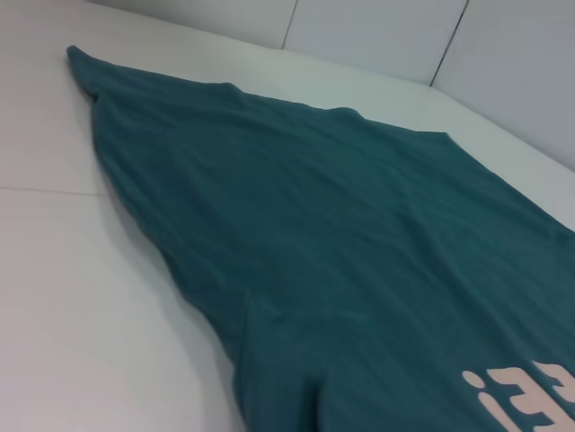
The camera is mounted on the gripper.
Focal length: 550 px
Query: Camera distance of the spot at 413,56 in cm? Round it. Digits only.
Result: 114
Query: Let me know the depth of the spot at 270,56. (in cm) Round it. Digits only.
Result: 93
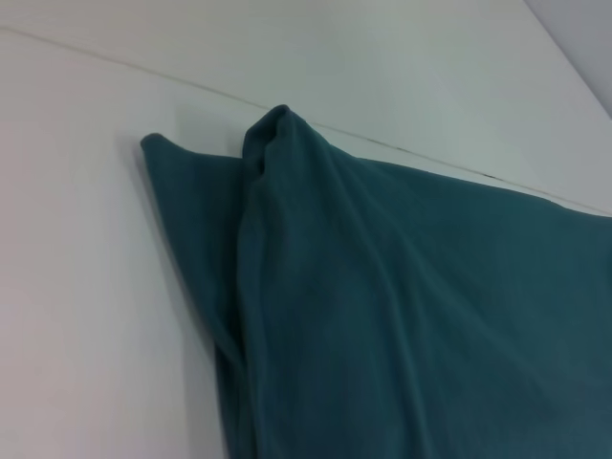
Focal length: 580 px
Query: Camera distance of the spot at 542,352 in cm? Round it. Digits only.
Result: 40
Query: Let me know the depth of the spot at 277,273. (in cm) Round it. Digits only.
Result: 27
